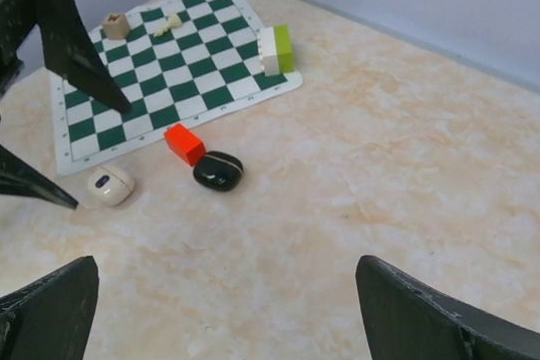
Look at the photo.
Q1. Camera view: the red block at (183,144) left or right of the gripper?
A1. Should be left.

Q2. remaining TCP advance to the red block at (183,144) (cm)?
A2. The red block at (183,144): 29.8 centimeters.

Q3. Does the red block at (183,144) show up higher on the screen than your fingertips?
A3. Yes.

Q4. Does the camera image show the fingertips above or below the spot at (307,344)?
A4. In the camera image, the fingertips are above the spot at (307,344).

